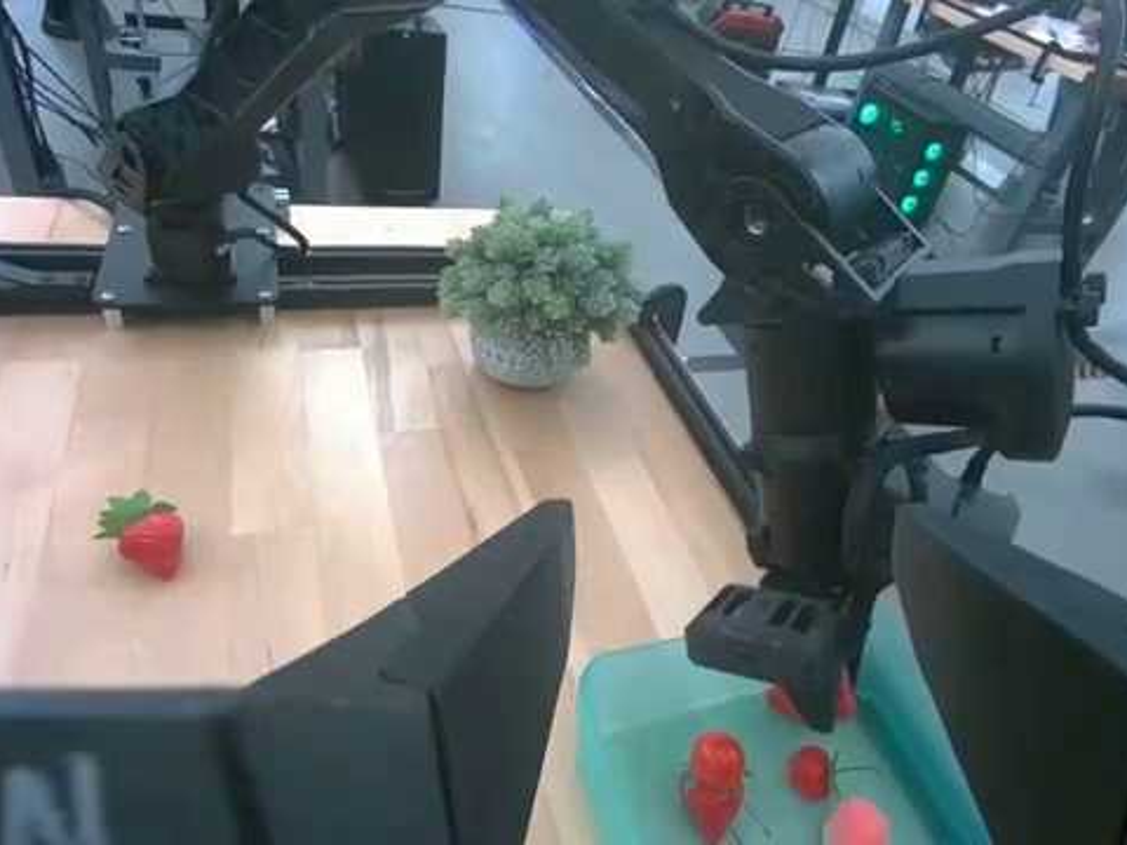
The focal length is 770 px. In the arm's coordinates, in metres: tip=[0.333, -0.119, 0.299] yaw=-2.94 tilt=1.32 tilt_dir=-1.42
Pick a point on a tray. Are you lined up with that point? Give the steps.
Tray: at (628, 728)
Spot straight below the gripper: below the image
Offset right in the image: about 0.044 m
Offset up in the image: about 0.164 m
Image right, in the arm's axes = (cos(yaw), sin(yaw)) = (cos(-2.94), sin(-2.94)) = (-0.980, -0.200)
Image up, in the arm's axes = (-sin(yaw), cos(yaw)) = (0.200, -0.980)
Move = offset right * image right + offset up * image up = 0.044 * (-0.980, -0.200) + 0.164 * (0.200, -0.980) = (-0.010, -0.170) m
Goal = tip + move = (0.333, -0.119) + (-0.010, -0.170) = (0.323, -0.289) m
Distance to move = sqrt((-0.010)^2 + (-0.170)^2) = 0.170 m
Lined up (within 0.02 m)? 0.170 >= 0.02, so no
